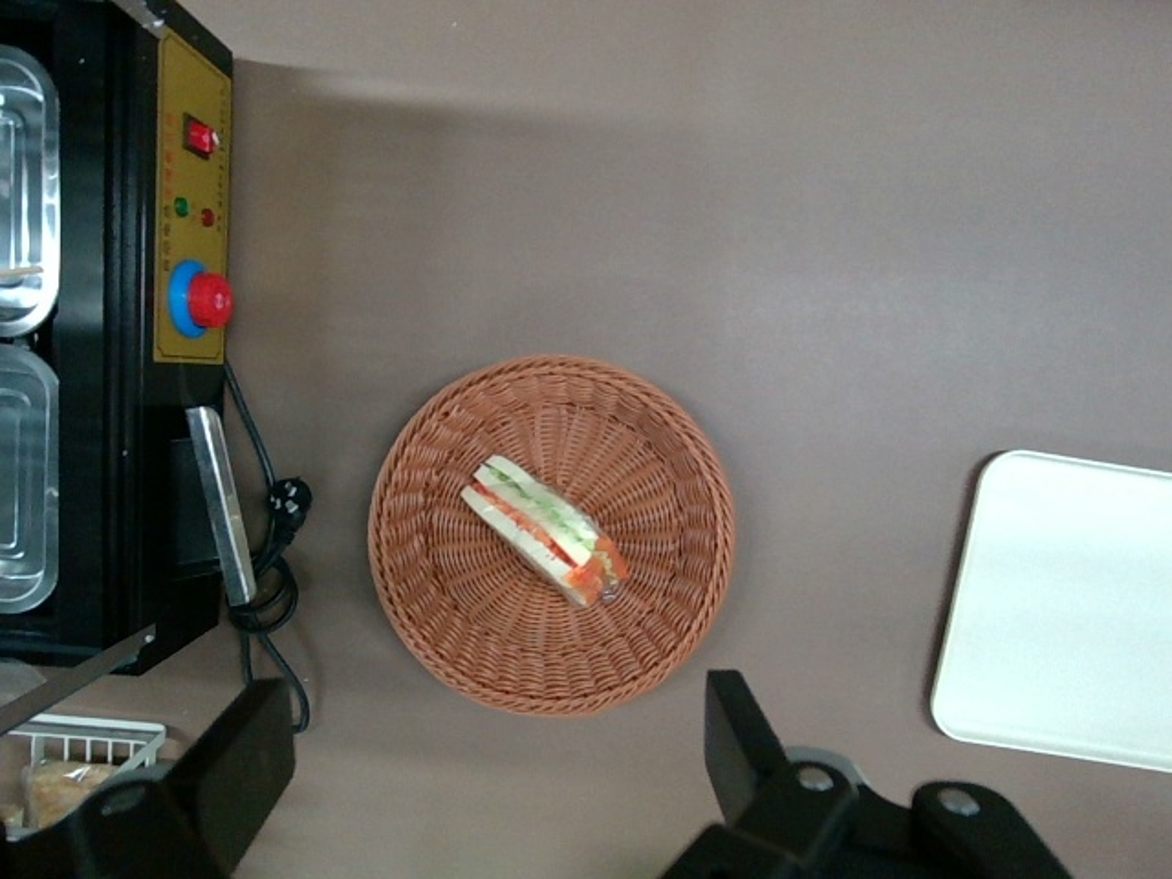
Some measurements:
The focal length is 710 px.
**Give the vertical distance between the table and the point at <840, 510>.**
0.0 centimeters

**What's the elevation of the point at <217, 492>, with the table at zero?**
10.1 centimeters

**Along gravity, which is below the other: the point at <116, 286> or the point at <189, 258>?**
the point at <189, 258>

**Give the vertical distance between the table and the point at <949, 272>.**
0.0 centimeters

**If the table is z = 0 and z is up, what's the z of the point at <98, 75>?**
14.8 centimeters

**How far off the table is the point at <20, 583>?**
13.5 centimeters

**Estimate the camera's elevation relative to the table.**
61.2 centimeters

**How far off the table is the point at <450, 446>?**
2.1 centimeters

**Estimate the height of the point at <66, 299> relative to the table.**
14.2 centimeters

